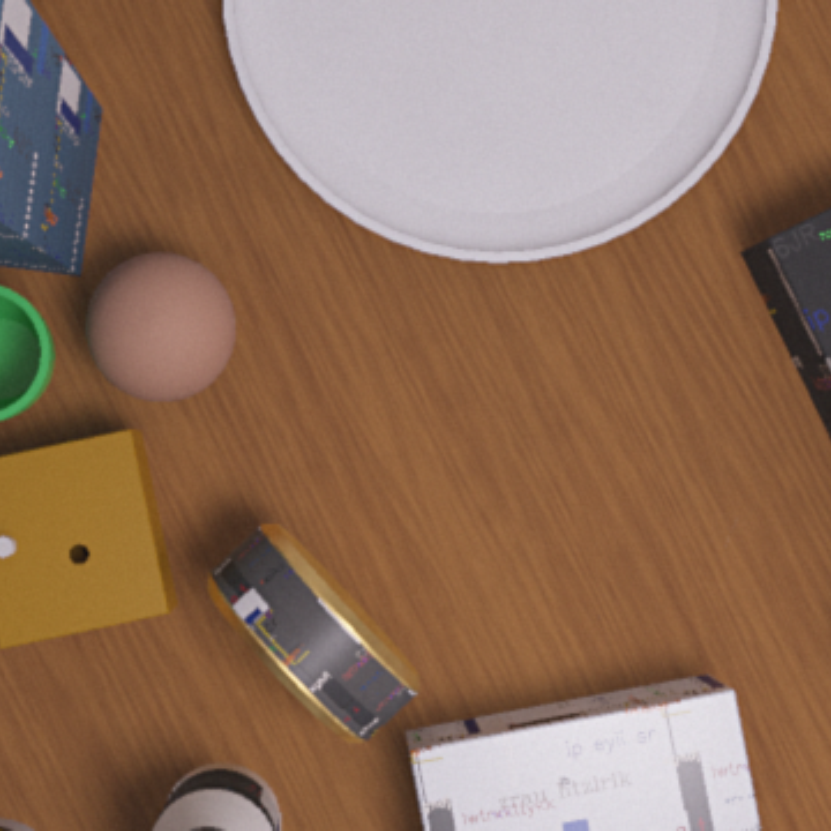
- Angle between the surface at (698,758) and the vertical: 90°
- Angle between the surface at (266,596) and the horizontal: 33°
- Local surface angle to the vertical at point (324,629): 89°
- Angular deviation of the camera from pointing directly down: 3°
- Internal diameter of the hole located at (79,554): 0.8 centimeters
